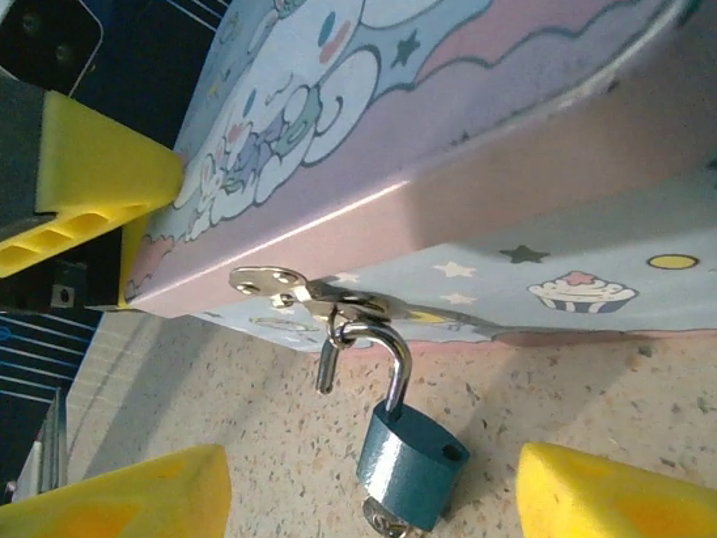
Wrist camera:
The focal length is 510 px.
### Determine whether the metal hasp at 287,284 or the small silvery key at 395,532 is closer to the camera. Tell me briefly.
The metal hasp, I think.

### Could you estimate how far the little blue padlock at 408,464 is from the camera? [centimeters] Tell me briefly.
11.5 cm from the camera.

### Judging from the image, how far is the little blue padlock at 408,464 from the point at 195,37? [centimeters] Tell me briefly.
70.6 cm

### Distance from camera to the point at 67,536: does it exceed 4.9 cm? (Y/N)
Y.

### Is the point at 153,197 or is the point at 257,224 the farther one from the camera? Tell me briefly.
The point at 153,197, I'd say.

### Is the gap between the camera and the point at 348,97 smaller than 10 cm? (Y/N)
Y.

### camera to the point at 365,536 distance pls
[centimeters] Tell me briefly.
Roughly 14.6 cm from the viewpoint.

